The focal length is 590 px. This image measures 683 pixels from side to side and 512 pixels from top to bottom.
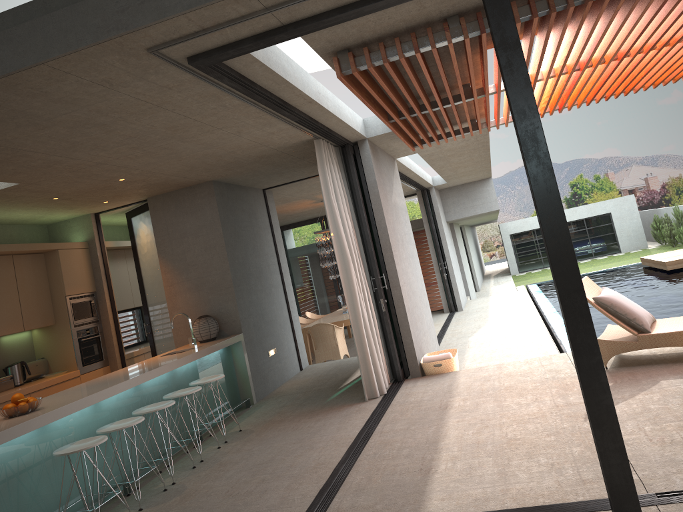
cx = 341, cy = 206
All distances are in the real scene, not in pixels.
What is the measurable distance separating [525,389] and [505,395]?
223mm

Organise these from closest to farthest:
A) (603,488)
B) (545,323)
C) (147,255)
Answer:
(603,488) → (147,255) → (545,323)

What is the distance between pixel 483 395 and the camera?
5637 mm

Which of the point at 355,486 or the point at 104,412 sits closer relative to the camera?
the point at 355,486

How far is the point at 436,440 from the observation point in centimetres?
465

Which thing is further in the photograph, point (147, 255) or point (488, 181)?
point (488, 181)

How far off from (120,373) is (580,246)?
28.6 m

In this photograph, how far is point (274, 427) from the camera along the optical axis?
20.0ft

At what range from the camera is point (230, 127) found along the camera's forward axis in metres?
5.46

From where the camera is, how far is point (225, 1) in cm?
306

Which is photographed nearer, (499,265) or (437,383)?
(437,383)

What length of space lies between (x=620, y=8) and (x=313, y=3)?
2.36 meters

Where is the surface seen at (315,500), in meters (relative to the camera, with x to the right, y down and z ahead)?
(-0.17, 1.96, 3.92)

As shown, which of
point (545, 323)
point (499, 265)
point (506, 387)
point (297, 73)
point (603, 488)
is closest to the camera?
point (603, 488)

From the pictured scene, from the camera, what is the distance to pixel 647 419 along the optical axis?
13.5 ft

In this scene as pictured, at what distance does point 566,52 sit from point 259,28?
105 inches

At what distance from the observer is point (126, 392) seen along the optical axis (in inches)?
215

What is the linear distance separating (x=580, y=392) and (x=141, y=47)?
441 cm

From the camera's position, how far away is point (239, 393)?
7.52m

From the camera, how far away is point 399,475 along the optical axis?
409cm

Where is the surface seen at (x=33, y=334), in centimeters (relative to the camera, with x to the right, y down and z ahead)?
(-404, 168, 774)

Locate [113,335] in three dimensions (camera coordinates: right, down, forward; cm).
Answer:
(-315, 179, 815)

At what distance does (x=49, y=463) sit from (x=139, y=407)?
1.18m
